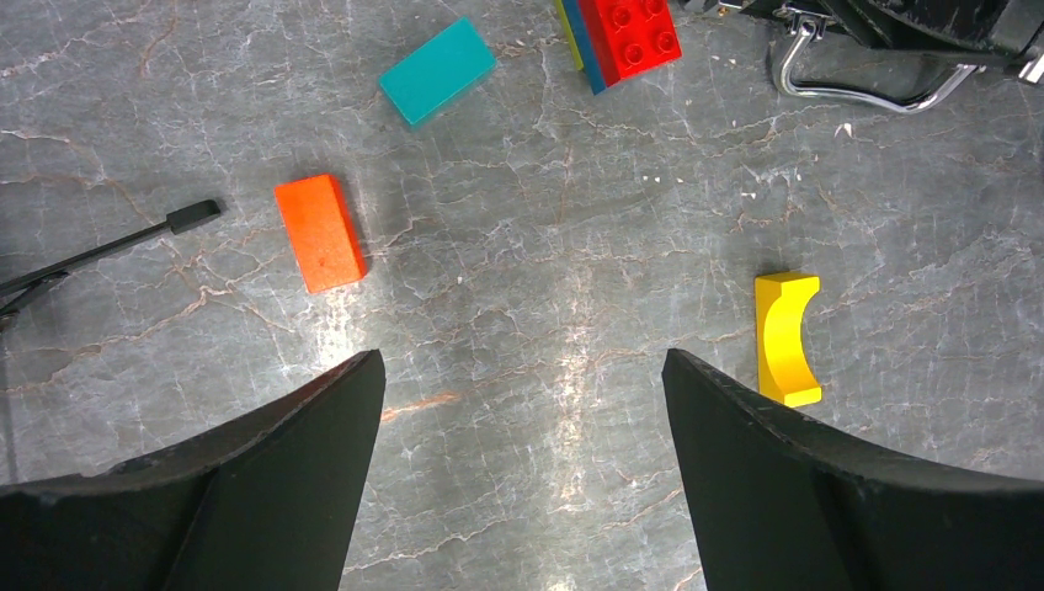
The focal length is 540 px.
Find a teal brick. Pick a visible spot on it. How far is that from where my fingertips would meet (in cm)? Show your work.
Where the fingertips would meet: at (523, 363), depth ≈ 14.9 cm
Teal brick: at (443, 68), depth ≈ 24.2 cm
Ahead = object depth - fingertip depth = 24.2 - 14.9 = 9.3 cm
Right of the fingertips ≈ -3.8 cm
Down from the fingertips ≈ -12.3 cm
Distance = √(ahead² + right² + down²) = √(9.3² + (-3.8)² + (-12.3)²) = 15.9 cm
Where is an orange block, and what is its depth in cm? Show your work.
Location: (317, 218)
Edge pixels: (304, 180), (339, 285)
Apparent span = √((339 - 304)² + (285 - 180)²) = 111 px
Actual span ≈ 4.9 cm
Distance from the camera = focal length × actual span / apparent span = 540 × 4.9 / 111 = 23.8 cm
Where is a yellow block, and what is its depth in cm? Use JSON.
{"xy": [784, 289], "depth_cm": 29.8}
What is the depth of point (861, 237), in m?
0.329
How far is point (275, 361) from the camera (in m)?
0.271
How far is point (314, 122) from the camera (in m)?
0.257
